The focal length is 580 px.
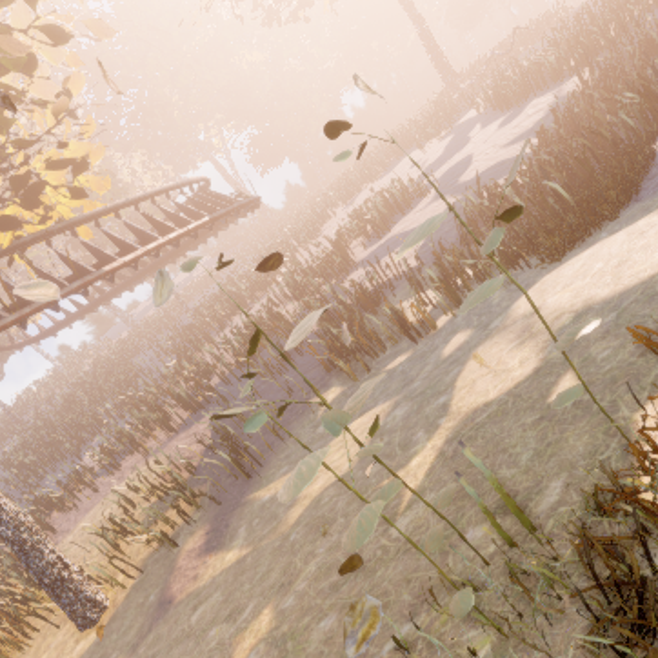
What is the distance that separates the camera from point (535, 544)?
415 centimetres

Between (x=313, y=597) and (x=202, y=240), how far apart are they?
27476mm

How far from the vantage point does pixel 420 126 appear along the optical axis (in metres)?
35.0

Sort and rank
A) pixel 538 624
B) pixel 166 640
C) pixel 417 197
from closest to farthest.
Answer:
pixel 538 624, pixel 166 640, pixel 417 197

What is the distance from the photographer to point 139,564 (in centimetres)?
1397

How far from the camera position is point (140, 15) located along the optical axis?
72.6 meters

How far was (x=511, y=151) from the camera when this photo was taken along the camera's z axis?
2148cm

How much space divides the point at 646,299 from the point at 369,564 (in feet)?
14.0

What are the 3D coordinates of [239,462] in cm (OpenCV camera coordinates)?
(-212, 332, 1415)

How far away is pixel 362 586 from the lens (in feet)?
18.7

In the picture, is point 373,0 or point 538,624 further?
point 373,0

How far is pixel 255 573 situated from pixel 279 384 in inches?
294

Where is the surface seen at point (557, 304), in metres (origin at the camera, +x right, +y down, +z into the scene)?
(3.41, -0.33, 8.43)

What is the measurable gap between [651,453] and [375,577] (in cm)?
313

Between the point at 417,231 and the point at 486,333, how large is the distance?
6.23m

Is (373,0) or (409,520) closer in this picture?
(409,520)

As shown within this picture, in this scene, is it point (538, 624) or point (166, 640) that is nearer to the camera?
point (538, 624)

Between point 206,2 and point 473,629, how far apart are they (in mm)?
39815

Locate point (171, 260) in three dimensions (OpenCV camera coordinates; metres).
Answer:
(-8.27, -3.35, 33.90)

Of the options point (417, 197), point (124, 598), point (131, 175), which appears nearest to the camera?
point (124, 598)

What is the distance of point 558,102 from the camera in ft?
73.2

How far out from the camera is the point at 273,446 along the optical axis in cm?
1425

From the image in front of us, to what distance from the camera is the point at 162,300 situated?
3109mm
